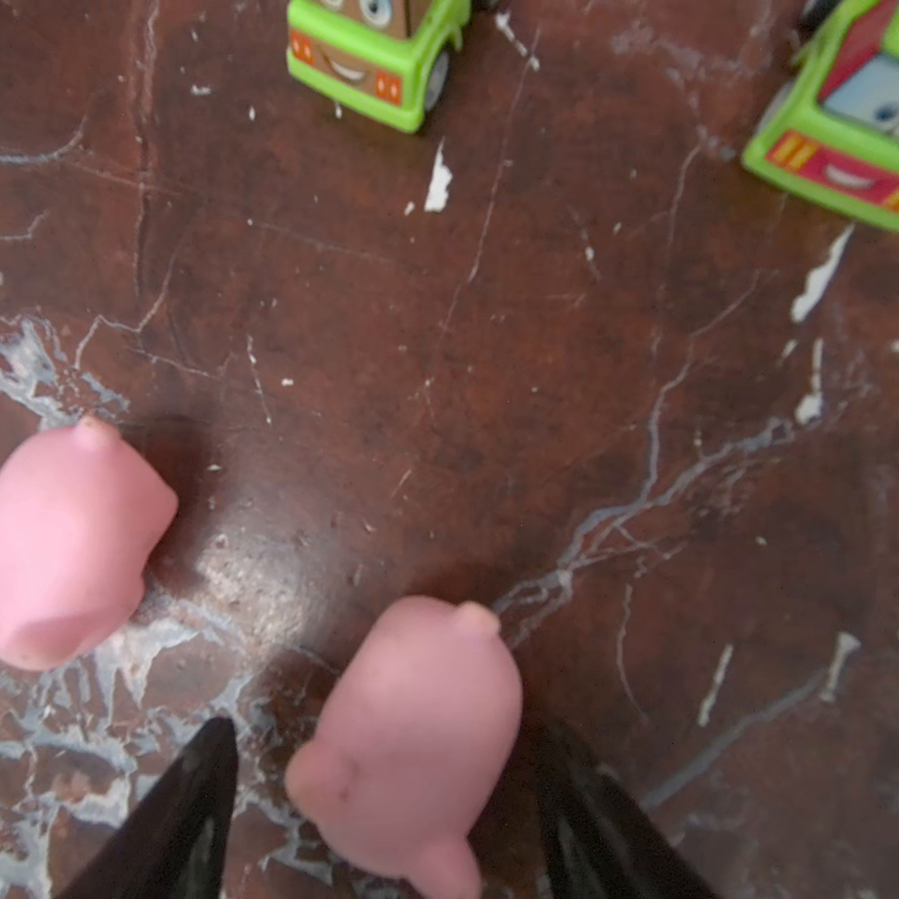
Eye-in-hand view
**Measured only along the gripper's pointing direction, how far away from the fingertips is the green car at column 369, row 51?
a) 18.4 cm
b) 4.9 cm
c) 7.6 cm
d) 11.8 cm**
b

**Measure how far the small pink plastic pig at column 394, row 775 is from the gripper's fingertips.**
1.6 cm

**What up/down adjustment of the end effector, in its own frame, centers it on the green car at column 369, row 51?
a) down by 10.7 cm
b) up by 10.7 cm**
b

